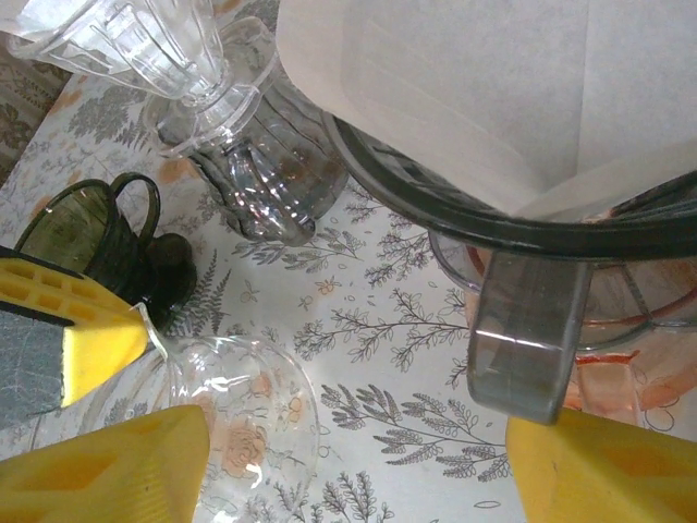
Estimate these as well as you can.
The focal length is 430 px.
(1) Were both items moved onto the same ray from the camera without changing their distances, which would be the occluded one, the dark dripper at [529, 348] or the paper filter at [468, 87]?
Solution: the paper filter
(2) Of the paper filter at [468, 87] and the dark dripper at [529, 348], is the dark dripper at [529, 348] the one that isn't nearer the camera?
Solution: no
